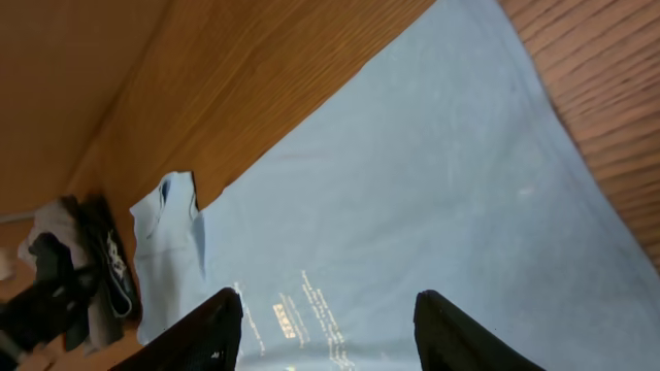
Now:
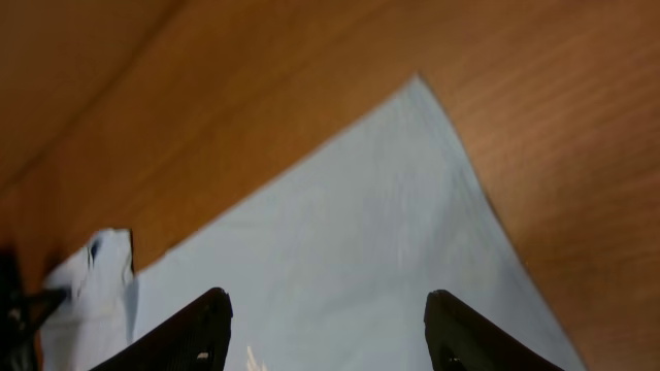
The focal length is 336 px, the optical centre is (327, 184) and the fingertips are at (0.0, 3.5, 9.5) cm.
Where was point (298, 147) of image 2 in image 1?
[339, 70]
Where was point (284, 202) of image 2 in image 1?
[328, 130]
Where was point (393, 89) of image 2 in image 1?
out of view
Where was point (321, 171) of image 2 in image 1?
[364, 93]
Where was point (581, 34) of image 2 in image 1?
out of view
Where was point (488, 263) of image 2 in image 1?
[550, 176]
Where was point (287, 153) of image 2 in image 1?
[328, 77]
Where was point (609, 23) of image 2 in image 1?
out of view
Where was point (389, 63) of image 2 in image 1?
out of view
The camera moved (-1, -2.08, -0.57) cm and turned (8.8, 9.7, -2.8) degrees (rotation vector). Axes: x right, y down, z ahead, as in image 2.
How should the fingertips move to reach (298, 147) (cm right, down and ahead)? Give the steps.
Match in image 1: (339, 70)
Lens distortion: small
With the camera's turn undone = (339, 70) rotated by (-8.8, -9.7, 2.8) degrees = (287, 124)
Parallax in y = 124 - 147 = -23 px
Pixels from centre = 124 - 184 = -60 px
Depth = (focal length · move down - pixels from centre · move ahead) / parallax = (336 · (-2.08) - (-60) · (-0.57)) / (-23) = (-698.88 - 34.2) / (-23) = -733.08 / (-23) = 31.9 cm
Right of the camera = (x - centre x) · depth / focal length = (298 - 327) · 31.9 / 336 = -2.8 cm
Down from the camera = (y - centre y) · depth / focal length = (147 - 184) · 31.9 / 336 = -3.5 cm
Offset = (right, down, depth) - fingertips = (-2.8, -3.5, 31.9) - (0.0, 3.5, 9.5) = (-2.8, -7.0, 22.4) cm
Between the fingers? no
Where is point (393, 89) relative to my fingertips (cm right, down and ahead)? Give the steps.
Match in image 1: out of view, so can't triangulate
Estimated depth ≈ 27.7 cm
Right of the camera = (x - centre x) · depth / focal length = (393 - 327) · 27.7 / 336 = 5.4 cm
Down from the camera = (y - centre y) · depth / focal length = (89 - 184) · 27.7 / 336 = -7.8 cm
Offset = (right, down, depth) - fingertips = (5.4, -7.8, 27.7) - (0.0, 3.5, 9.5) = (5.4, -11.3, 18.2) cm
Between the fingers? no
